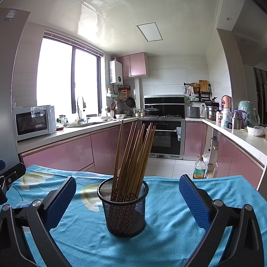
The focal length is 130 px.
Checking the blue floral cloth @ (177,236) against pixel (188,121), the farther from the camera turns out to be pixel (188,121).
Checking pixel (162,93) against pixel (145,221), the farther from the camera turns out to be pixel (162,93).
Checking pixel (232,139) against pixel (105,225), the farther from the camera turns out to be pixel (232,139).
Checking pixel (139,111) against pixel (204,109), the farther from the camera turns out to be pixel (139,111).
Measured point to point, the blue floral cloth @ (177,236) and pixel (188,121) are 2.14 metres apart.
